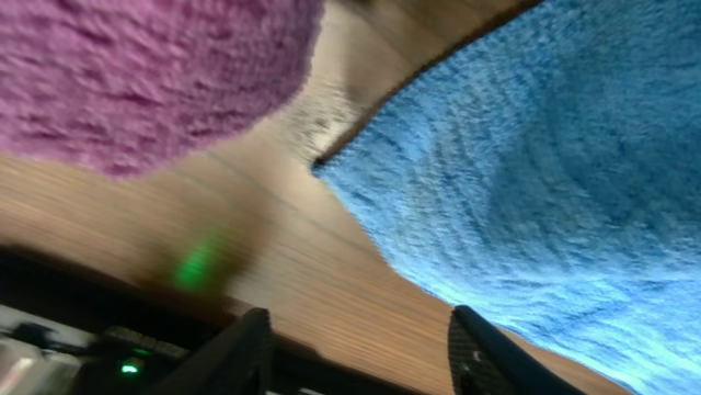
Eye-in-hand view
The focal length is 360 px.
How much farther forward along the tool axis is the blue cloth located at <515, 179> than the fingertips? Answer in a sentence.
Moving straight along its axis, the tool tip reaches the level of the blue cloth located at <515, 179> after 1.1 in.
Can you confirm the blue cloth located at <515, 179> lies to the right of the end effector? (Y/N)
Y
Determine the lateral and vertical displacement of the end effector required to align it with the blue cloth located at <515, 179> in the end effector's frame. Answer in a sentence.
The in-plane displacement from the gripper axis to the blue cloth located at <515, 179> amounts to 2.0 in right and 1.2 in up.
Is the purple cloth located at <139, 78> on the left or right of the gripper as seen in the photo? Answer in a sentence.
The lateral correction needed for the purple cloth located at <139, 78> is to the left.
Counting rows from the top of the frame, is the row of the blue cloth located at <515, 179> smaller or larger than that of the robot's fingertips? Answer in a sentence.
The row number is smaller for the blue cloth located at <515, 179>.
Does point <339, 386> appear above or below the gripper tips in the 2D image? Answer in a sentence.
Point <339, 386> appears below the gripper tips in the 2D image.
